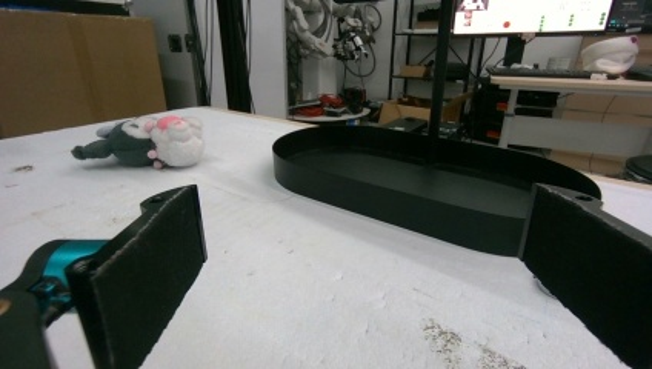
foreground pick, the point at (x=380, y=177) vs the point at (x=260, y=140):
The point at (x=380, y=177)
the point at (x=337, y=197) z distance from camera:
0.286m
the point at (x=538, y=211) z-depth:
0.088m
